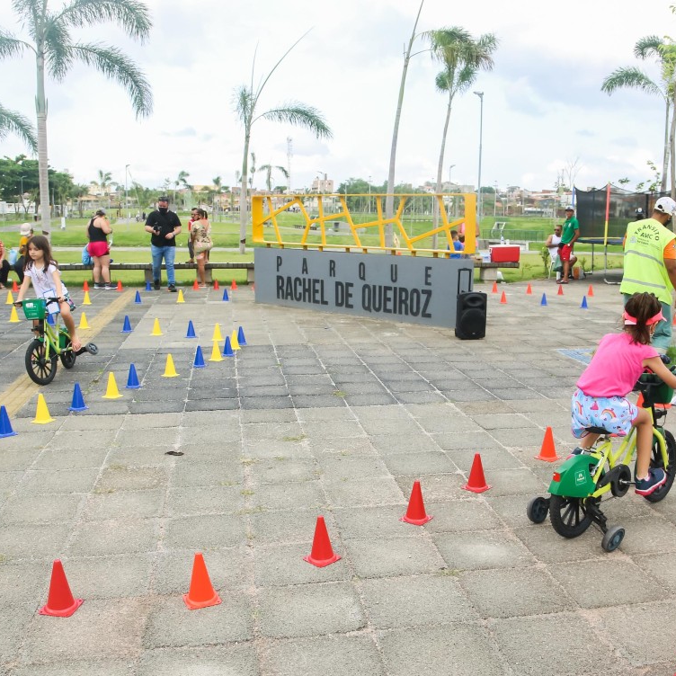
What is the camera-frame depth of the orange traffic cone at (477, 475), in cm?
511.7
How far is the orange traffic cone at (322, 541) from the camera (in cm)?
404.7
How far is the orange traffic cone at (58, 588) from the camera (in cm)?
350.8
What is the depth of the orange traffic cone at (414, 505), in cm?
459.8
